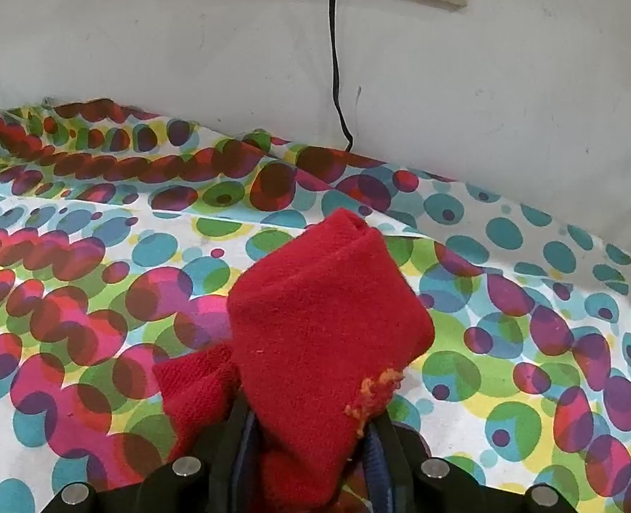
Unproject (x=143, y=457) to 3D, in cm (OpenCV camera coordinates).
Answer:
(-6.0, 6.8, 10.6)

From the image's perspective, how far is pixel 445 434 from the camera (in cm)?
11.6

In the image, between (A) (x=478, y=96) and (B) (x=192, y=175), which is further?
(B) (x=192, y=175)

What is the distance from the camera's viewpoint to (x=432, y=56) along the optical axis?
0.591 feet

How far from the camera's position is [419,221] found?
20.3cm

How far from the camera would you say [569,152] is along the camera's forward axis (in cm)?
18.7

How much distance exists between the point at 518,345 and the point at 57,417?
0.196m

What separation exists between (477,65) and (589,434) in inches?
7.55

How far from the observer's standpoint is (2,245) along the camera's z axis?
7.12 inches

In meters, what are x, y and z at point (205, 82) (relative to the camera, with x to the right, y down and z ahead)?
(-0.072, -0.119, 0.225)

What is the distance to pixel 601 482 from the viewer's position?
97 mm

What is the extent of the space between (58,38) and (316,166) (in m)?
0.243

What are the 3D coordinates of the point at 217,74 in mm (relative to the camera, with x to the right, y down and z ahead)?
(-63, -121, 220)

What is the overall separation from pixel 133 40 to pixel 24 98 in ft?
0.512

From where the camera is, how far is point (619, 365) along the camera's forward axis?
0.446 feet

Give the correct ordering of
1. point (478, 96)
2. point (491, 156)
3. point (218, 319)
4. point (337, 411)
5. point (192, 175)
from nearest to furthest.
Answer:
1. point (337, 411)
2. point (218, 319)
3. point (478, 96)
4. point (491, 156)
5. point (192, 175)

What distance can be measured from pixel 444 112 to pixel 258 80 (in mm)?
115

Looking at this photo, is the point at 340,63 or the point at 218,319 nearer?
the point at 218,319

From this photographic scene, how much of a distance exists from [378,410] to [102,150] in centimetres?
28.4

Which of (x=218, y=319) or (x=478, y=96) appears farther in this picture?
(x=478, y=96)

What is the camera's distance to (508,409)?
0.399ft

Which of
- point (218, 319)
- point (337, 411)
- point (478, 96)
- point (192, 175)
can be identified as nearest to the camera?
point (337, 411)

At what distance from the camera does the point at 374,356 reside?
0.301 ft
